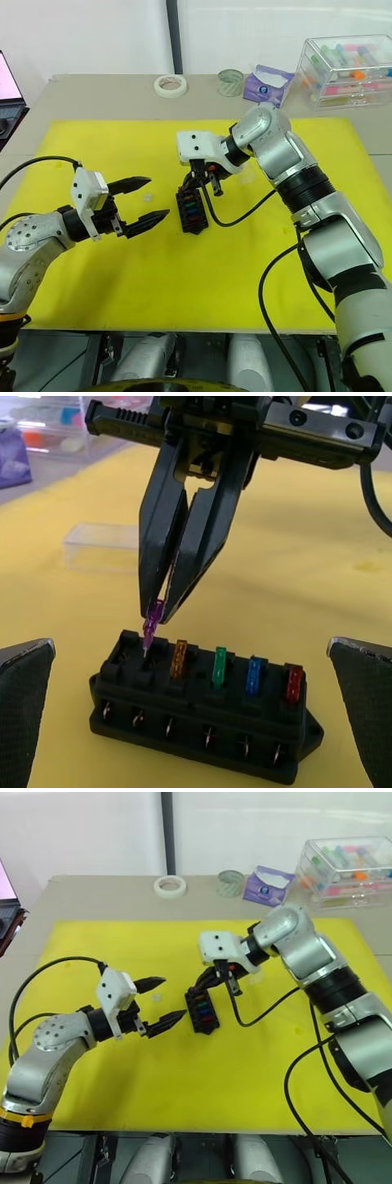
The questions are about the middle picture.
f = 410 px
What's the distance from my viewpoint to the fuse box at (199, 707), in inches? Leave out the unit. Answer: 7
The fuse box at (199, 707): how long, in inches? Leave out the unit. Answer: 4
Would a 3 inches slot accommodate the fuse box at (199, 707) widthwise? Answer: Yes
